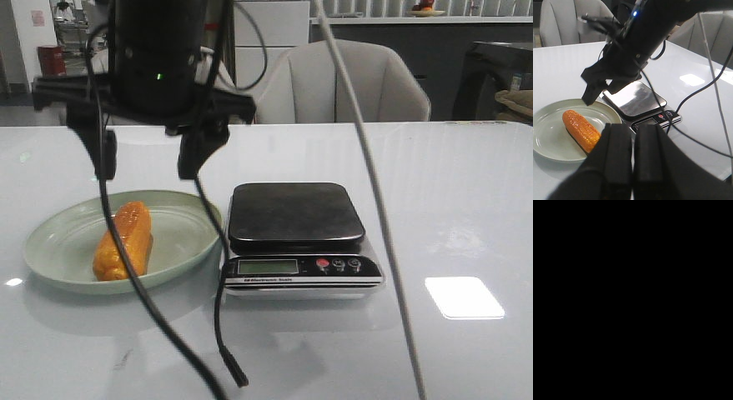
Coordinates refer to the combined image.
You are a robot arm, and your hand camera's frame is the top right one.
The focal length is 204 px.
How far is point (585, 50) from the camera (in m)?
0.893
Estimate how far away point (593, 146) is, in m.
0.382
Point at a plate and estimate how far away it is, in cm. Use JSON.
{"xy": [546, 133], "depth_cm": 43.5}
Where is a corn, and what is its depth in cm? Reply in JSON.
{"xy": [581, 131], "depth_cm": 40.4}
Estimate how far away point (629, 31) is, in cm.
30.3
